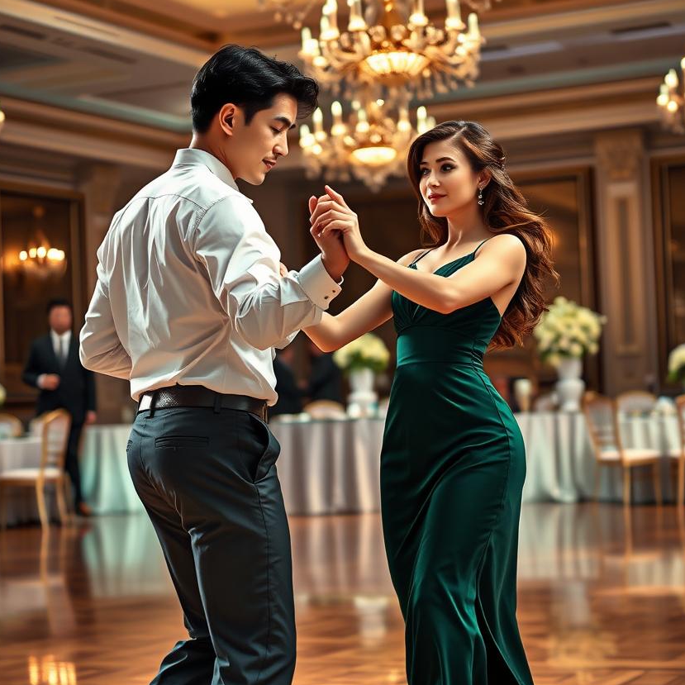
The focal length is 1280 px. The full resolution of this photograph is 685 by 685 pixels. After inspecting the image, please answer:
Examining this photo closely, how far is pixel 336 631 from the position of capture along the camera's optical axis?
488 centimetres

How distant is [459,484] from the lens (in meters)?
2.52

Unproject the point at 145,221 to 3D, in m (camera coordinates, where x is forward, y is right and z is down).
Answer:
(2.21, -0.34, -0.21)

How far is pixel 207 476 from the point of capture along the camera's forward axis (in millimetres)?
2109

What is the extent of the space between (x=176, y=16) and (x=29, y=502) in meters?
4.29

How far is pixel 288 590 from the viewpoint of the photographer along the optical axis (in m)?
2.17

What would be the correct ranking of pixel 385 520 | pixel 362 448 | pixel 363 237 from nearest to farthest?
pixel 385 520 < pixel 362 448 < pixel 363 237

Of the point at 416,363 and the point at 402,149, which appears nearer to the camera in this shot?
the point at 416,363

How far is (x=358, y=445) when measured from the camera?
33.1 ft

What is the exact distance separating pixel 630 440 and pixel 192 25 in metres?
5.02

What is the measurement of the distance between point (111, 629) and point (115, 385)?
9486 mm

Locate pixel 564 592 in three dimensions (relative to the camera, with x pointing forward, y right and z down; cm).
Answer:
(568, 98, 111)

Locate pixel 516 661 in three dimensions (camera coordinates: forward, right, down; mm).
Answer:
(2585, 351, 643)

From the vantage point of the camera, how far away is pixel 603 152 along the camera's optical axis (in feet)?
44.0

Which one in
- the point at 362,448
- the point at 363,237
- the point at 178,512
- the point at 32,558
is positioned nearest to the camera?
the point at 178,512

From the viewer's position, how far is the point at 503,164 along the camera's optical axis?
279 centimetres

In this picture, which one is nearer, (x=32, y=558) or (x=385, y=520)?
(x=385, y=520)

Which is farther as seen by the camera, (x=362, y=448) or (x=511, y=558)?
(x=362, y=448)

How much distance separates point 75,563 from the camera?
300 inches

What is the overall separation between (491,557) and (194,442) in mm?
749

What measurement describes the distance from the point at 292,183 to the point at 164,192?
44.1ft

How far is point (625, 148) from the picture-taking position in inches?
523

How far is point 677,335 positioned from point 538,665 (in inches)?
385
